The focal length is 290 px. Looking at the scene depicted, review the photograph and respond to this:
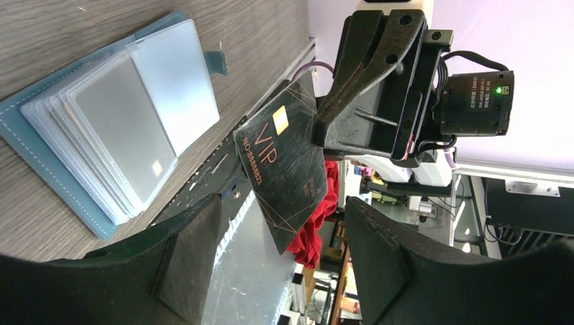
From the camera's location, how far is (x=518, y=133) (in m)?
0.628

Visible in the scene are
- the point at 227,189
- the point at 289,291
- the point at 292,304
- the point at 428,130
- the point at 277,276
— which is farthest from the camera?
the point at 292,304

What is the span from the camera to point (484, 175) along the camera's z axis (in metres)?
0.703

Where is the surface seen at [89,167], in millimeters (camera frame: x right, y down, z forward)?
(-114, 2, 168)

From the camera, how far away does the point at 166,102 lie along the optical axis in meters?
0.227

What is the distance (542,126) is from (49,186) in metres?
0.804

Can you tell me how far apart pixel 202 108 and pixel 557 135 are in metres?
0.723

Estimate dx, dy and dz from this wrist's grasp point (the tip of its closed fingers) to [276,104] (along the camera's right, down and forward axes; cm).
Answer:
(-0.2, -4.3, -2.6)

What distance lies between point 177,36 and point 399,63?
16.3 centimetres

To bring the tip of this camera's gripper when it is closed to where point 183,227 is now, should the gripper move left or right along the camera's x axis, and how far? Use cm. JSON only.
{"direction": "left", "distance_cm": 3.2}

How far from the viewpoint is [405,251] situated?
2.96 inches

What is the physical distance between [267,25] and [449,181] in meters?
0.388

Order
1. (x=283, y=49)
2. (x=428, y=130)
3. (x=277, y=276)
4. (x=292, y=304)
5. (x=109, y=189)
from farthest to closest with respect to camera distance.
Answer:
(x=292, y=304) → (x=277, y=276) → (x=283, y=49) → (x=428, y=130) → (x=109, y=189)

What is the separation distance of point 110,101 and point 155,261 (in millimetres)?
136

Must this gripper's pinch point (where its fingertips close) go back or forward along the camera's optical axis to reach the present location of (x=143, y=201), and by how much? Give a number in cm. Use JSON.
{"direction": "forward", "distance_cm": 5.5}

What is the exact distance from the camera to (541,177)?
0.659 m

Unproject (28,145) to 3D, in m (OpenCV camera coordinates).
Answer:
(-0.131, -0.009, 0.146)

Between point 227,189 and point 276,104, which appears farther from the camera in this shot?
point 227,189

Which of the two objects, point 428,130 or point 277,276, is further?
point 277,276

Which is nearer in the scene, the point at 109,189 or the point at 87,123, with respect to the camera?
the point at 87,123

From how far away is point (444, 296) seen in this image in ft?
0.183

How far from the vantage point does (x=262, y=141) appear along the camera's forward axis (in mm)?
124

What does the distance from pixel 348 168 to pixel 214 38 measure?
119.5 centimetres

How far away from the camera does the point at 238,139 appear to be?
0.374 feet

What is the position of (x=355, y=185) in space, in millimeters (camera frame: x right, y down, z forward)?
(337, 105, 1432)

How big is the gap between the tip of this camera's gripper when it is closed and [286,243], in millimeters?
30

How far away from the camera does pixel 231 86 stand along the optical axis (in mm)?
342
